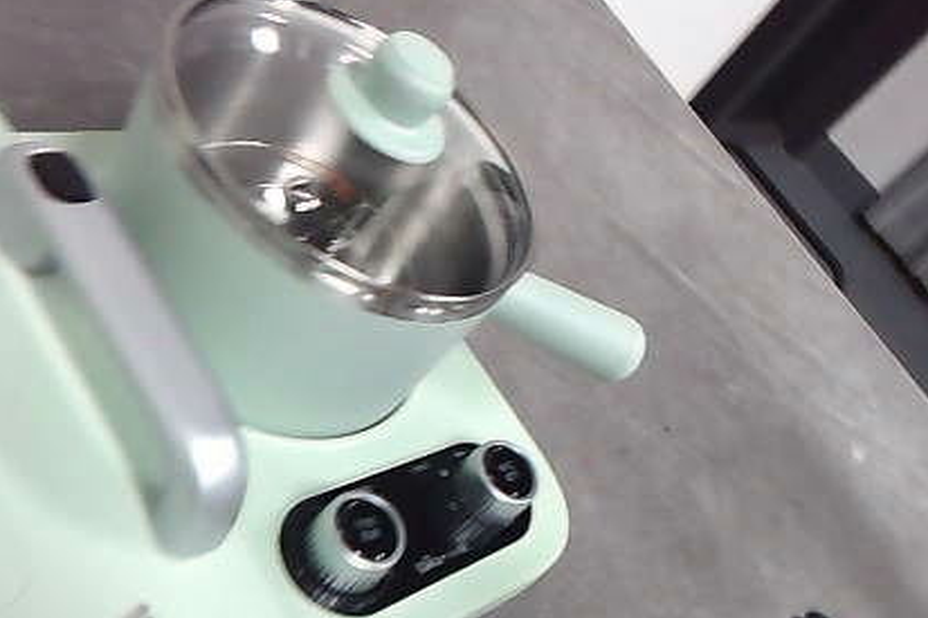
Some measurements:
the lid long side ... 15.4 cm
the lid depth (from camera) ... 37.8 cm
